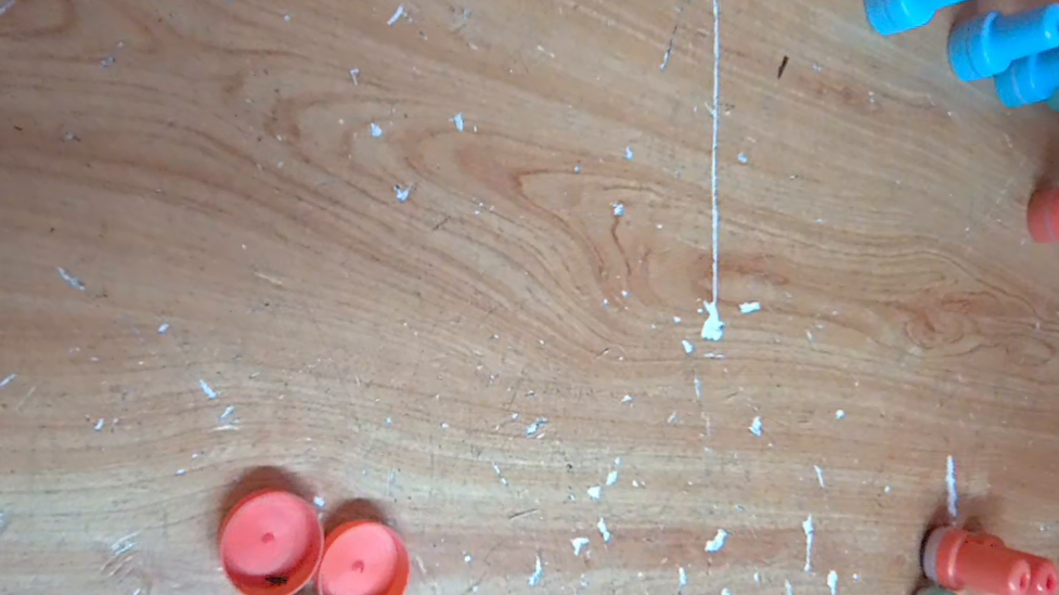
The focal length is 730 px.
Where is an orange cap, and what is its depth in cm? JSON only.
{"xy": [270, 543], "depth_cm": 19.3}
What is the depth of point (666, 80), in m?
0.258
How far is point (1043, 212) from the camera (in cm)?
37.5
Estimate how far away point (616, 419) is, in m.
0.252
